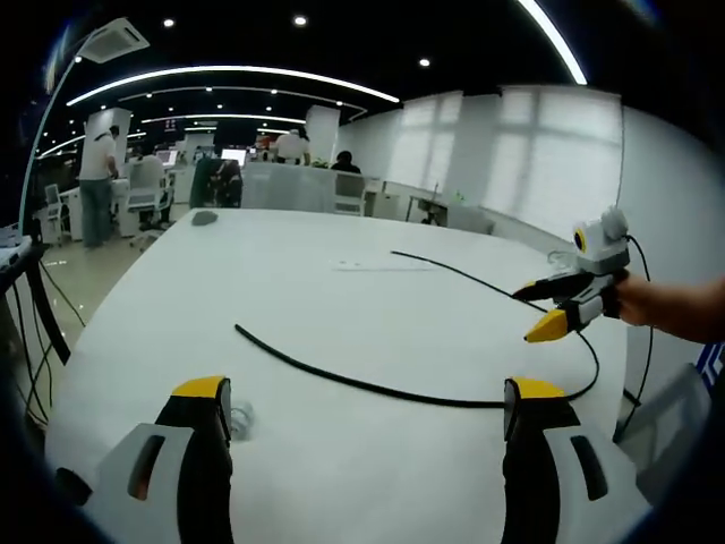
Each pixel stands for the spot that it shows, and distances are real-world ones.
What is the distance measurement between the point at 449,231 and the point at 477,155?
2.083 metres

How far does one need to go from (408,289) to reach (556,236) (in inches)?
91.33

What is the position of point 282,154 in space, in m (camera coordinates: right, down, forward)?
(-1.070, -1.541, 2.667)

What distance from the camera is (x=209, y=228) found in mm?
604

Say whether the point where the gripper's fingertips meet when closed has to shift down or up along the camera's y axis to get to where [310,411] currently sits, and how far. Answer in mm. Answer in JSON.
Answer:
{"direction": "down", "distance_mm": 68}

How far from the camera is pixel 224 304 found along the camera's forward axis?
1.015 ft

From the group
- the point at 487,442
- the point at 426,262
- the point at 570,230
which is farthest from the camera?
the point at 570,230

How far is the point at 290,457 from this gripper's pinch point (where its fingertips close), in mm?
112

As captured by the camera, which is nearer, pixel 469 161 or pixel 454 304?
pixel 454 304

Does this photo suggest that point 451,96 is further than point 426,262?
Yes

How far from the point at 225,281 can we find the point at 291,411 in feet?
0.898

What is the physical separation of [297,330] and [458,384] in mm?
216

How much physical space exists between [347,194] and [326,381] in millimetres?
2773

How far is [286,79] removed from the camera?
11.936 feet

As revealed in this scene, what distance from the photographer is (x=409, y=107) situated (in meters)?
3.682

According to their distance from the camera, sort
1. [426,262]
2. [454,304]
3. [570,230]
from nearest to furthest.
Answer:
[454,304]
[426,262]
[570,230]

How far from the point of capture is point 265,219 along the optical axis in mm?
806

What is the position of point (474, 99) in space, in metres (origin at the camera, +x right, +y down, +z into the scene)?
(1.531, -2.496, 2.470)

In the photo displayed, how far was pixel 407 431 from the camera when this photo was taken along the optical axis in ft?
0.619

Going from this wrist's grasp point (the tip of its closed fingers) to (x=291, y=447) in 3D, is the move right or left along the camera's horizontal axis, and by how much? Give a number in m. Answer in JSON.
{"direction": "left", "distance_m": 0.065}

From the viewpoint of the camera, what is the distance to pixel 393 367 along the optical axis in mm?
269

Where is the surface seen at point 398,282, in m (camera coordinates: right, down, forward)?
(0.068, 0.016, 0.506)

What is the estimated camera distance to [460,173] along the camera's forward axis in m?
2.911

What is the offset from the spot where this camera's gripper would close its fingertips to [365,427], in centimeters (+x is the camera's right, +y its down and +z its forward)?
(-0.4, 8.1, 7.2)

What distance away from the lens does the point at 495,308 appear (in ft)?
1.552

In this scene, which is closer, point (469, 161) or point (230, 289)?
point (230, 289)

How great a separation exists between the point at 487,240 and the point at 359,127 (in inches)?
212.75
